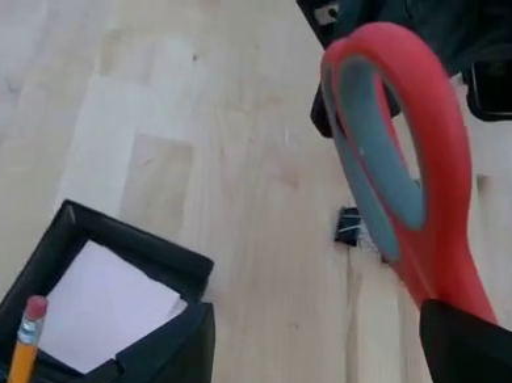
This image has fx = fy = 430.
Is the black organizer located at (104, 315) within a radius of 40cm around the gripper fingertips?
yes
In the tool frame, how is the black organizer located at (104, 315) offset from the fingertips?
left by 12.3cm / down by 8.5cm / forward by 14.7cm
